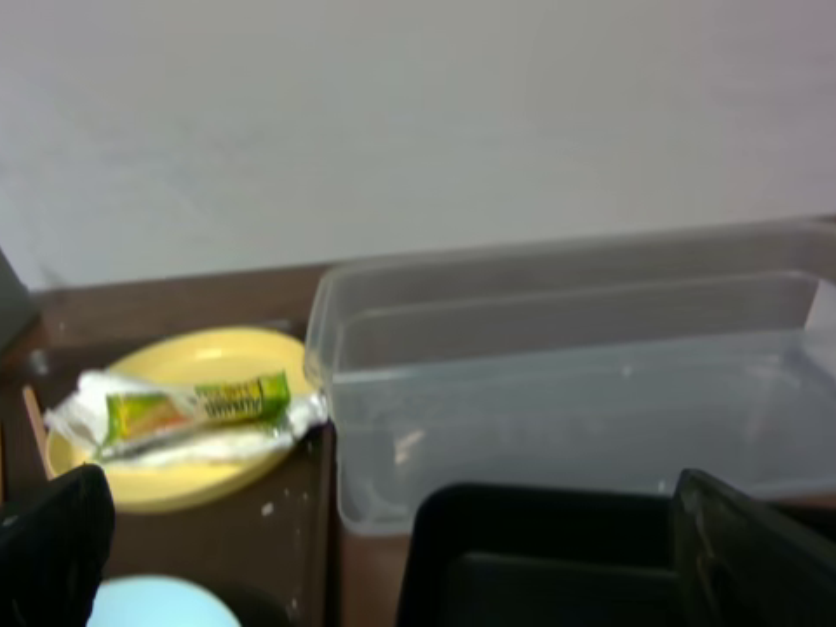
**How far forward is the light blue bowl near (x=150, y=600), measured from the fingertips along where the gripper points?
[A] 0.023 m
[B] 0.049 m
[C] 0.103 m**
C

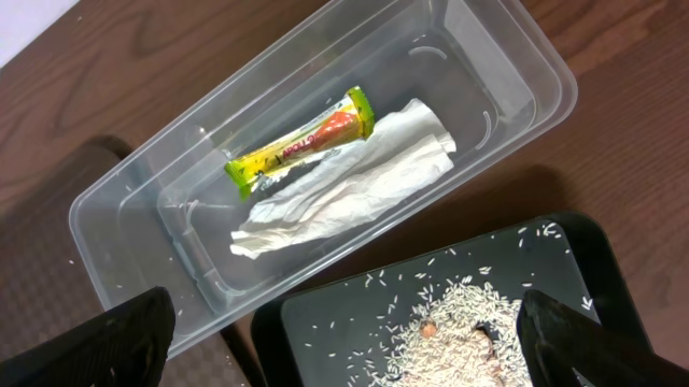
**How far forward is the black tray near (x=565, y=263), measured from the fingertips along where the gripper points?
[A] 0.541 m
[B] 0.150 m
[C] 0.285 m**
B

